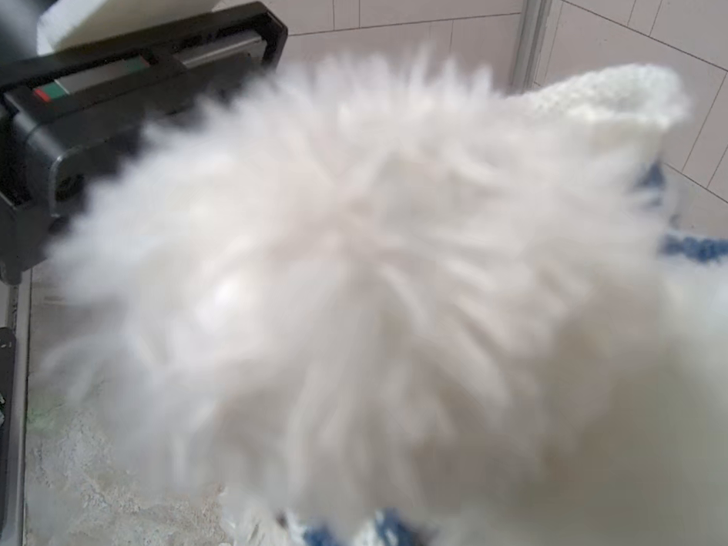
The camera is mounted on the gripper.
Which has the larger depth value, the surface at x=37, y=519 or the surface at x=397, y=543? That would be the surface at x=37, y=519.
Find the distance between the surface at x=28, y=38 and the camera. 140 mm or so.
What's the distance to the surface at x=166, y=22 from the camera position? 145 mm.
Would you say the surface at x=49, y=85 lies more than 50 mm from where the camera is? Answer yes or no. yes
